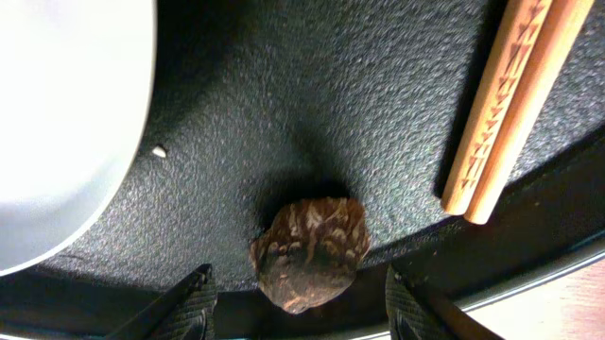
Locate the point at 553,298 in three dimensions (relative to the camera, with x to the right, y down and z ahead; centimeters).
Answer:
(11.1, 5.7, 13.5)

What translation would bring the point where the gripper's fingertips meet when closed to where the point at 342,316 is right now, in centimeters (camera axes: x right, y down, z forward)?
(1.5, 2.1, 1.9)

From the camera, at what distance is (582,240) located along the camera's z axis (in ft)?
0.297

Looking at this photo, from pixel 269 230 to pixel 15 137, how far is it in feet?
0.251

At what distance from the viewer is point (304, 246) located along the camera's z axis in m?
0.089

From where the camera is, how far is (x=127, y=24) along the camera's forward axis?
2.68 inches

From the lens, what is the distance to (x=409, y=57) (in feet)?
0.254

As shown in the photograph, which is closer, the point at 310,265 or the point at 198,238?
the point at 310,265

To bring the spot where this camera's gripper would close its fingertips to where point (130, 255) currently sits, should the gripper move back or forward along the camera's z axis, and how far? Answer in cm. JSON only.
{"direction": "forward", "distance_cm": 2.2}

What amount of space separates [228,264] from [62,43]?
3.40 inches

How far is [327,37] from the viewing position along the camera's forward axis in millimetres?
75

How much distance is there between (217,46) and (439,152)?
0.069m

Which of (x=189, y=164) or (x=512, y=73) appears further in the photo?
(x=189, y=164)

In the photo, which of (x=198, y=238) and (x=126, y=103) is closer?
(x=126, y=103)

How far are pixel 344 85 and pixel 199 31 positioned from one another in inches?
1.52

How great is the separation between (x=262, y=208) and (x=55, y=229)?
61 mm

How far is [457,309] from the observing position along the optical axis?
65mm

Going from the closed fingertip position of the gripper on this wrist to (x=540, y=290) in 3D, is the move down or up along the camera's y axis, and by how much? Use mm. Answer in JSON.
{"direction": "down", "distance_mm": 18}

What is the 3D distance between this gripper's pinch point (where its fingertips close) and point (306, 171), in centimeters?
3.4

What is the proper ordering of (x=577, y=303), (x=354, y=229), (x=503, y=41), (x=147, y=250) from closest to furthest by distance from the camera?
1. (x=503, y=41)
2. (x=354, y=229)
3. (x=147, y=250)
4. (x=577, y=303)

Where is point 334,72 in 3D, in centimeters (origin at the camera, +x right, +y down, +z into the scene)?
(0.8, -2.6, 8.0)

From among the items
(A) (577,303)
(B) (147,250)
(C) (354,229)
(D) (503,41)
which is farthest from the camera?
(A) (577,303)

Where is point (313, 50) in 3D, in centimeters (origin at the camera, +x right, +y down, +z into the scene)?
(0.2, -3.0, 7.7)

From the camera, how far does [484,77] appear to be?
77 mm

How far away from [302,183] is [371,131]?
27 mm

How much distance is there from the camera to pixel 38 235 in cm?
9.3

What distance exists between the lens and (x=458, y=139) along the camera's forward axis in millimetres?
90
